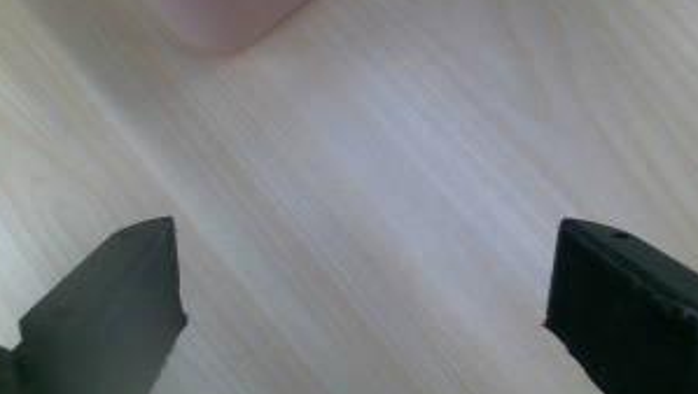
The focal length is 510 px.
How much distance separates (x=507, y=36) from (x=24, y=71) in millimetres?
188

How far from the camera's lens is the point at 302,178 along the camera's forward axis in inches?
7.71

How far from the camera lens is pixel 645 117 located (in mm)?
206

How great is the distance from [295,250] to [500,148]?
0.293 ft

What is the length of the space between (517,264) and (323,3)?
0.415 feet

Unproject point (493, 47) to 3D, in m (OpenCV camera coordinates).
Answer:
(0.056, -0.058, 0.203)

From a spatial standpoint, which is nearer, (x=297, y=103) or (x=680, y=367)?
(x=680, y=367)

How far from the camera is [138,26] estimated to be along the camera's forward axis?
0.635 feet

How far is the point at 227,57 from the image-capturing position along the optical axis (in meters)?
0.196

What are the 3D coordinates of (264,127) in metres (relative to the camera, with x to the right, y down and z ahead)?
(-0.033, -0.027, 0.196)

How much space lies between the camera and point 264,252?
0.636 feet

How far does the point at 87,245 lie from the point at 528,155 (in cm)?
17.4

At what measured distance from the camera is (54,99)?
19.0 centimetres

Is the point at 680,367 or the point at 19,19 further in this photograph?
the point at 19,19

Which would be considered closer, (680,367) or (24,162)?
(680,367)

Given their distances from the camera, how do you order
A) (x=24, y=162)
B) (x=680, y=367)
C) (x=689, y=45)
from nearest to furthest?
1. (x=680, y=367)
2. (x=24, y=162)
3. (x=689, y=45)

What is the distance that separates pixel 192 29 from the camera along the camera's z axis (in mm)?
193

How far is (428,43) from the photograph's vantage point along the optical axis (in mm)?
202

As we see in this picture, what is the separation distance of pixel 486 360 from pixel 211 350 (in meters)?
0.107

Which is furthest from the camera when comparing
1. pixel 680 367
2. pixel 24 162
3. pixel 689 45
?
pixel 689 45

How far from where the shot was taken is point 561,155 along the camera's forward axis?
0.668 ft

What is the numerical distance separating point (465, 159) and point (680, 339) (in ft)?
0.450

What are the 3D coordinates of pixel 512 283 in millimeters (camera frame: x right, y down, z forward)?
(63, 34, 200)
